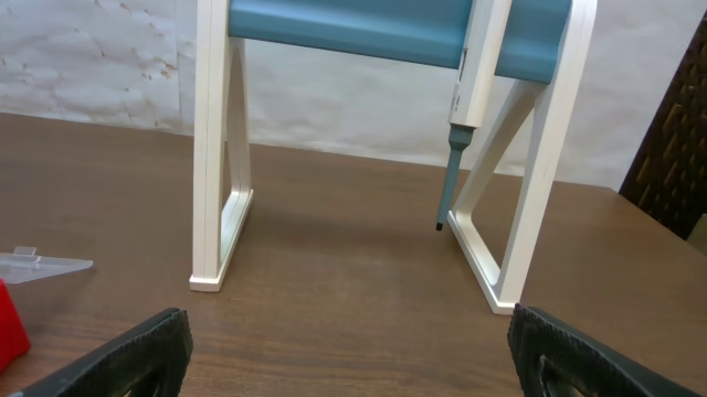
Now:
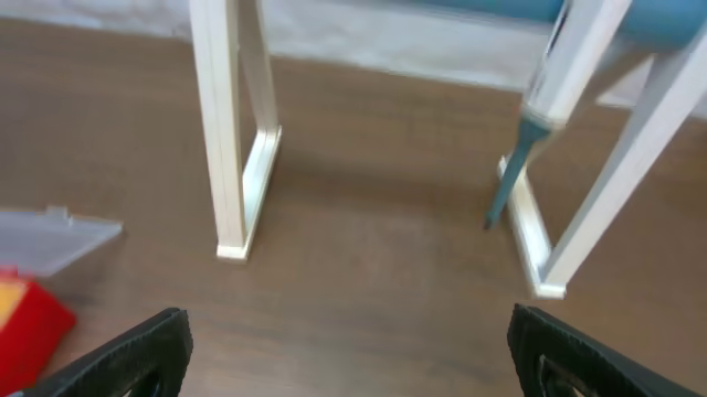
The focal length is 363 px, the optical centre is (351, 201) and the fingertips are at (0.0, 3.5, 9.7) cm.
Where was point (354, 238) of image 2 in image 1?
[322, 272]
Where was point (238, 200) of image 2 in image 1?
[216, 230]
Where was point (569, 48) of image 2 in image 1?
[472, 71]
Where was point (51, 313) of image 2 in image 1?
[9, 331]
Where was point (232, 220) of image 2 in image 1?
[209, 249]
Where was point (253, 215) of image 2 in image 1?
[226, 253]
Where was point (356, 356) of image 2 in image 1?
[330, 371]
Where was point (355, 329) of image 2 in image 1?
[328, 347]
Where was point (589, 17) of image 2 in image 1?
[479, 47]
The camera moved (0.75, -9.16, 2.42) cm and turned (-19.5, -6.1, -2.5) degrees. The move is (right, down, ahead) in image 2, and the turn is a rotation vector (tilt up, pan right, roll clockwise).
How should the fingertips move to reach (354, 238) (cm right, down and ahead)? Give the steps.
Match in image 1: (322, 272)
Lens distortion: small
Corrected for the turn = (322, 272) rotated by (19.5, 6.1, 2.5) degrees = (361, 147)
Disparity in y = 147 - 238 = -91 px
Pixels from centre = 147 - 201 = -54 px
Depth = (focal length · move down - pixels from centre · move ahead) / disparity = (363 · (-9.16) - (-54) · 2.42) / (-91) = (-3325.08 - (-130.68)) / (-91) = -3194.4 / (-91) = 35.1 cm
Right of the camera = (x - centre x) · depth / focal length = (354 - 351) · 35.1 / 363 = 0.3 cm
Down from the camera = (y - centre y) · depth / focal length = (238 - 201) · 35.1 / 363 = 3.6 cm
Offset = (right, down, depth) - fingertips = (0.3, 3.6, 35.1) - (0.0, 3.5, 9.7) = (0.3, 0.1, 25.4) cm
Between the fingers? no
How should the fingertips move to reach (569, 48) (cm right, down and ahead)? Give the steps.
Match in image 1: (472, 71)
Lens distortion: small
Corrected for the turn = (472, 71) rotated by (19.5, 6.1, 2.5) degrees = (560, -99)
Disparity in y = -99 - 48 = -147 px
Pixels from centre = -99 - 201 = -300 px
Depth = (focal length · move down - pixels from centre · move ahead) / disparity = (363 · (-9.16) - (-300) · 2.42) / (-147) = (-3325.08 - (-726)) / (-147) = -2599.08 / (-147) = 17.7 cm
Right of the camera ≈ 10.7 cm
Down from the camera ≈ -7.6 cm
Offset = (right, down, depth) - fingertips = (10.7, -7.6, 17.7) - (0.0, 3.5, 9.7) = (10.7, -11.1, 8.0) cm
Between the fingers? no
